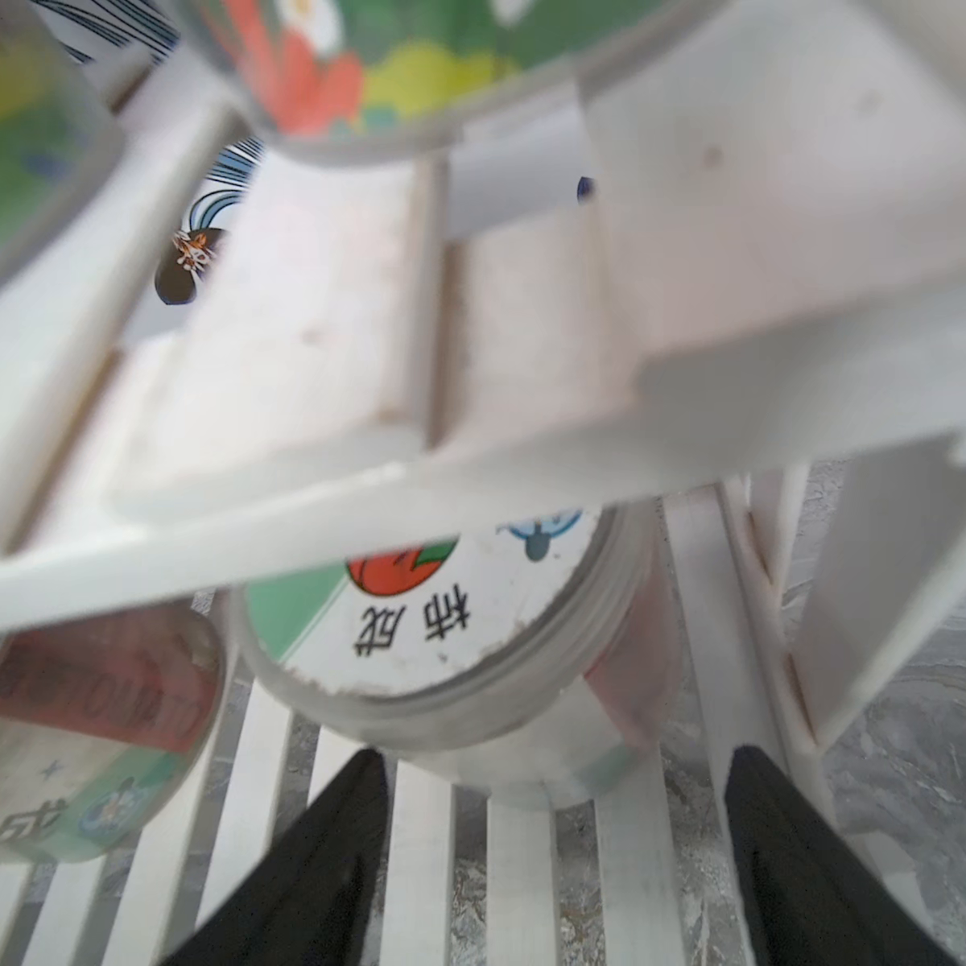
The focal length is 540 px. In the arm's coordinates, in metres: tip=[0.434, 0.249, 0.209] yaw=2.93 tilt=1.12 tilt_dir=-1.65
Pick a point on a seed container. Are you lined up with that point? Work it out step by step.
Seed container: pixel (450, 637)
Spot straight below the gripper: (625, 821)
Error right in the image ≈ -0.006 m
Error up in the image ≈ 0.011 m
Image right, in the arm's axes = (cos(yaw), sin(yaw)) = (cos(2.93), sin(2.93)) = (-0.978, 0.210)
Image up, in the arm's axes = (-sin(yaw), cos(yaw)) = (-0.210, -0.978)
Move = error right × image right + error up × image up = -0.006 × (-0.978, 0.210) + 0.011 × (-0.210, -0.978) = (0.004, -0.012) m
Goal = tip + move = (0.434, 0.249) + (0.004, -0.012) = (0.438, 0.237) m
Distance to move = √(0.004² + (-0.012)²) = 0.013 m
Lined up (within 0.02 m)? 0.013 < 0.02, so yes
